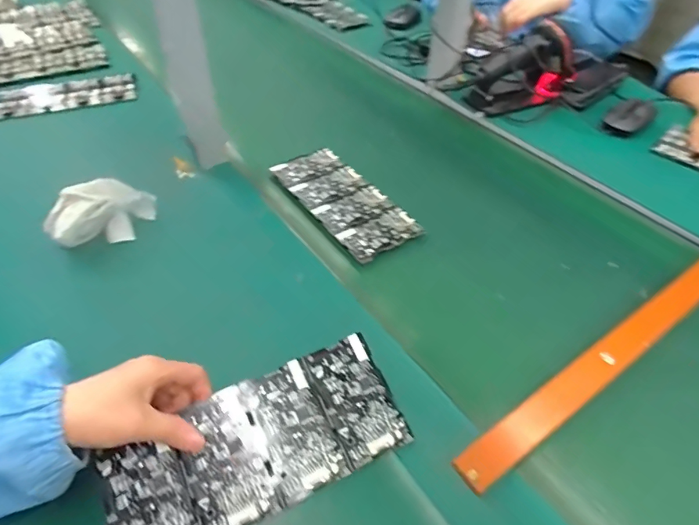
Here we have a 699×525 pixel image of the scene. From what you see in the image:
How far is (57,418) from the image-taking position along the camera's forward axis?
0.295m

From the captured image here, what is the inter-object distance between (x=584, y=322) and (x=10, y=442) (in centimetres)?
52.1

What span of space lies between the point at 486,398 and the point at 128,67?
0.874 meters

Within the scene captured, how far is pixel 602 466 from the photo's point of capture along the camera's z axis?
36.6 centimetres

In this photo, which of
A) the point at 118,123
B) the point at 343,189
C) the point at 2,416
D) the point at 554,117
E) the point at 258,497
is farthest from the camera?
the point at 118,123

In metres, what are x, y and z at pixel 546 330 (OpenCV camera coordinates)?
(0.218, 0.076, 0.506)

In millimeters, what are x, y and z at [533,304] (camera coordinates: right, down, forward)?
(208, 47, 517)

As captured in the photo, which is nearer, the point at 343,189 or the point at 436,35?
the point at 343,189

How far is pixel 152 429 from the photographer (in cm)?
33.0

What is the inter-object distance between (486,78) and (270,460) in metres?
0.650

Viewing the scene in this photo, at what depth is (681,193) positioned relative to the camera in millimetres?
680

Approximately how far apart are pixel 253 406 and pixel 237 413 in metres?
0.014

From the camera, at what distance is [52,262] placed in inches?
20.59

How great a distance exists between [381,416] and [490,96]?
0.593 m

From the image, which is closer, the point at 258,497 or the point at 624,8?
the point at 258,497

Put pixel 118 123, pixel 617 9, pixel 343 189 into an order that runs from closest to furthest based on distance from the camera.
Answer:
pixel 343 189 < pixel 118 123 < pixel 617 9

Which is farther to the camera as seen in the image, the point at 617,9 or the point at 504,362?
the point at 617,9

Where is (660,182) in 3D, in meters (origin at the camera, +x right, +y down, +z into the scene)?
(0.475, -0.123, 0.697)

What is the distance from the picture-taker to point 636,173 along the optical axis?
71.5 centimetres

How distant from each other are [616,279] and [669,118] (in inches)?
16.08

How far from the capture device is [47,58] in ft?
2.990

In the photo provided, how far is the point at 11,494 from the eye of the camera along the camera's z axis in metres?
0.293

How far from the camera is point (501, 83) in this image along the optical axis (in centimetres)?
75.1
